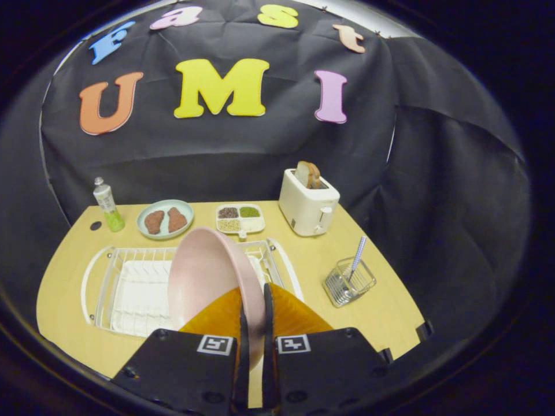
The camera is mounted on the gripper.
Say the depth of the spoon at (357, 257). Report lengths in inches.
14.6 inches
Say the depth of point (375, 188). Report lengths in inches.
38.6 inches
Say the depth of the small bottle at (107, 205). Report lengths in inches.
15.5 inches
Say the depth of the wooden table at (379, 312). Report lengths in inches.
13.9 inches
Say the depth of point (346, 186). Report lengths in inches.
36.7 inches
